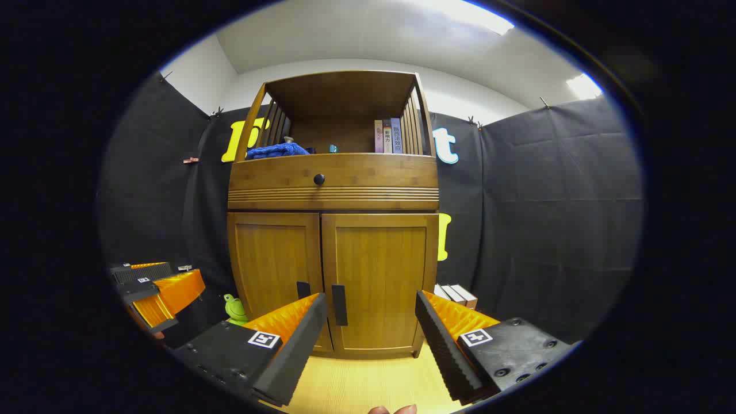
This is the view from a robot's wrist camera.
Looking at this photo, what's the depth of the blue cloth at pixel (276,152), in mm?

443 mm

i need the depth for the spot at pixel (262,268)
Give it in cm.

39.0 cm

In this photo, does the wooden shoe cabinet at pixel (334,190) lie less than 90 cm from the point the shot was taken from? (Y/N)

Y

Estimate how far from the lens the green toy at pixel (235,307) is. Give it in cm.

45.4 cm

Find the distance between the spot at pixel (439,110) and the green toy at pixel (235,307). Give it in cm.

172.4 cm

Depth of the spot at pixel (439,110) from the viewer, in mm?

1084 mm

